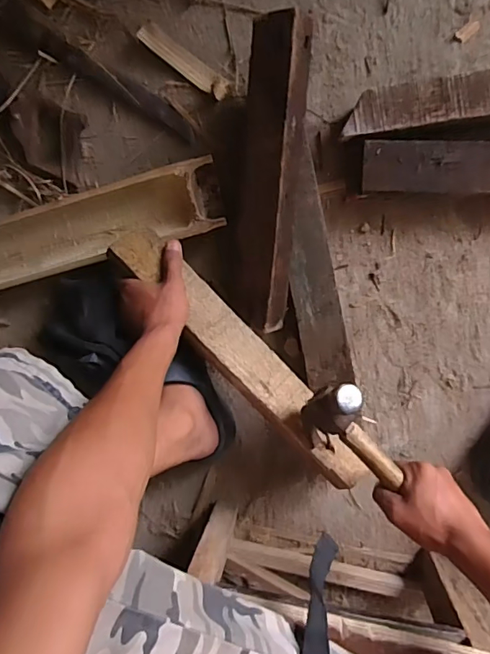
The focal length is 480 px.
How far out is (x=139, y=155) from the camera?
0.685 metres

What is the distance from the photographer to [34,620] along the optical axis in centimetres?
24.5

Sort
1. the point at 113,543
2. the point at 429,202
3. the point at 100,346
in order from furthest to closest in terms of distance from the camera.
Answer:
the point at 429,202, the point at 100,346, the point at 113,543

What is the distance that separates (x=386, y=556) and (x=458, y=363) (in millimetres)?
285

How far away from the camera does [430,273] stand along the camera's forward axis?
0.639 meters

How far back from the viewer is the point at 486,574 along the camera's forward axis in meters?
0.412

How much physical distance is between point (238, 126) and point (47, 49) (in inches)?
11.90

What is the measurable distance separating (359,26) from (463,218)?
0.287m

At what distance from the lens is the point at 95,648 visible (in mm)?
310

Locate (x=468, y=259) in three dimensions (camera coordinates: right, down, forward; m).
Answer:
(0.294, -0.088, 0.631)

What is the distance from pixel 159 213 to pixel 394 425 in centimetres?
43.7

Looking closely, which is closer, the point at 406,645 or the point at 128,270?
the point at 406,645

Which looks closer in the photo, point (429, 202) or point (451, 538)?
point (451, 538)

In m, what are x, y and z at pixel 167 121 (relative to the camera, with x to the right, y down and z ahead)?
(-0.108, -0.287, 0.669)

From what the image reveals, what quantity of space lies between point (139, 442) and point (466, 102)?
531 millimetres

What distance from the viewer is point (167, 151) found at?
674mm

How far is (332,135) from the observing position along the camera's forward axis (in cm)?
63.7

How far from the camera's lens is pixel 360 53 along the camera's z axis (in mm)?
634

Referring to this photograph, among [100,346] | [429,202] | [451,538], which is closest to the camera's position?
[451,538]

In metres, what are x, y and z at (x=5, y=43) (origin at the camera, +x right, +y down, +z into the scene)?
(-0.343, -0.406, 0.688)

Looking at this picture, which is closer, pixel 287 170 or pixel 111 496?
pixel 111 496

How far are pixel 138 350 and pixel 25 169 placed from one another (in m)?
0.390

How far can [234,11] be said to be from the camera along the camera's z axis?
0.651m
